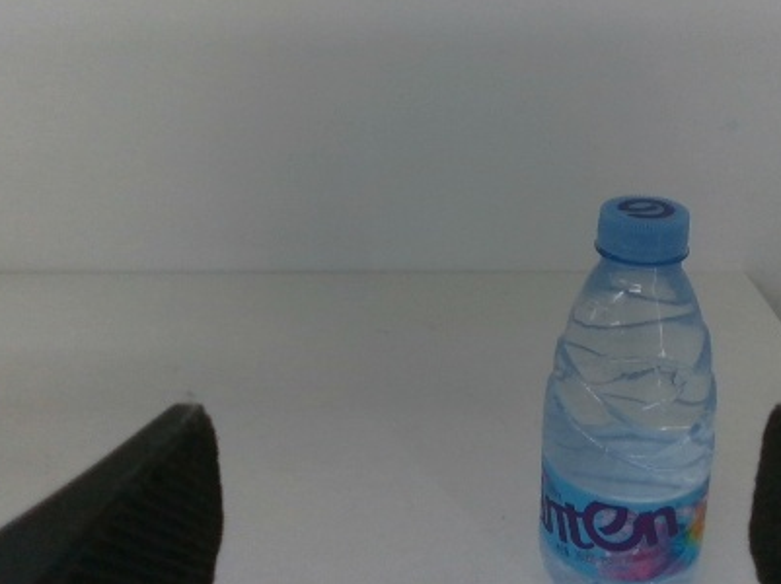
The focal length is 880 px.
Distance from the jaw tips to the bottle at (630, 388) along the approach axis? Use centimetres. Leave out the unit.
Answer:
16.9
How much left-right adjustment before the fingers are lined up with the bottle at (630, 388)? Use centimetres. Leave out the unit. Positive means right.
Answer:
+5.9
